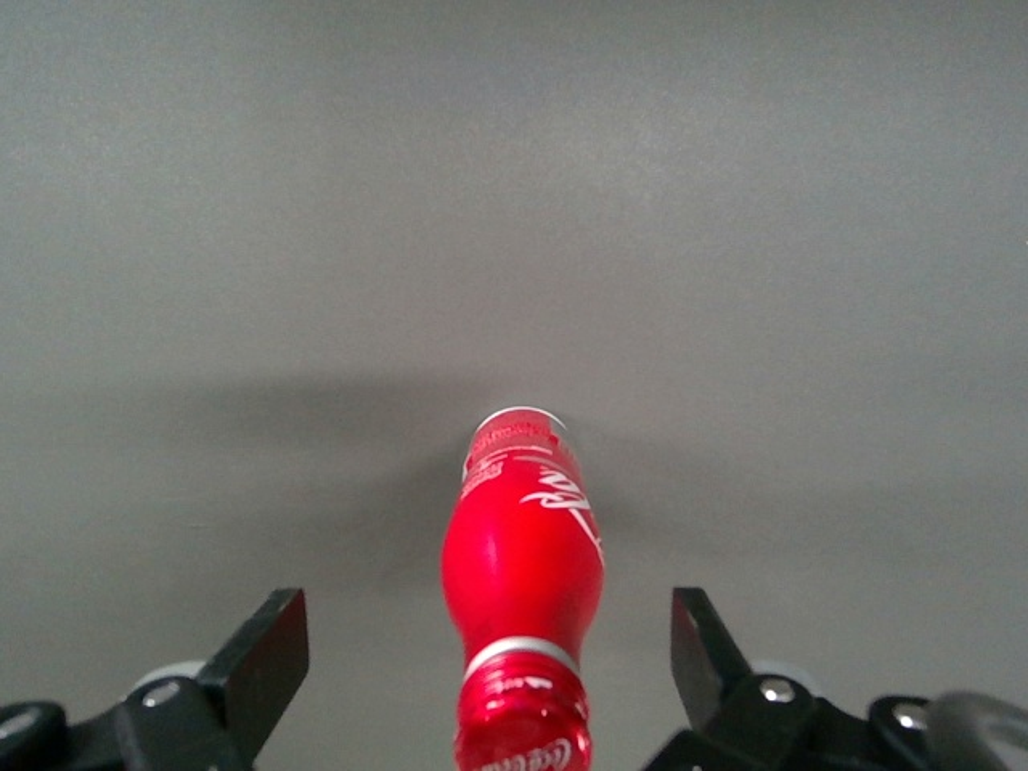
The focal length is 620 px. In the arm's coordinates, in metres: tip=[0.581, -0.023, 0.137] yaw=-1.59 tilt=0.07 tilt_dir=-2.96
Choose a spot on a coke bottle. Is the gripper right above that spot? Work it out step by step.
Coke bottle: pixel (521, 580)
Spot straight below the gripper: (482, 599)
Gap right in the image ≈ 0.010 m
Gap up in the image ≈ 0.008 m
Image right, in the arm's axes = (cos(yaw), sin(yaw)) = (cos(-1.59), sin(-1.59)) = (-0.019, -1.000)
Image up, in the arm's axes = (-sin(yaw), cos(yaw)) = (1.000, -0.019)
Move = gap right × image right + gap up × image up = 0.010 × (-0.019, -1.000) + 0.008 × (1.000, -0.019) = (0.008, -0.010) m
New position = tip + move = (0.581, -0.023) + (0.008, -0.010) = (0.589, -0.033) m
Distance to move = √(0.008² + (-0.010)²) = 0.013 m
Lined up (within 0.02 m)? 0.013 < 0.02, so yes
